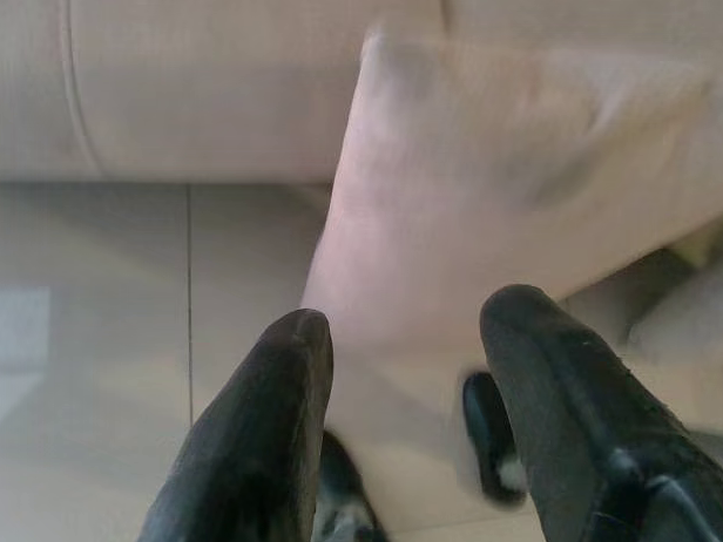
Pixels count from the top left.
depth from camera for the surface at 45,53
Roughly 28.9cm.
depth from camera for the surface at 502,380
Roughly 9.1cm.
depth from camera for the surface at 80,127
Roughly 32.8cm.
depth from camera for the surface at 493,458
Roughly 66.6cm.
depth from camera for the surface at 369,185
Roughly 24.8cm.
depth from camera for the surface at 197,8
Roughly 28.3cm.
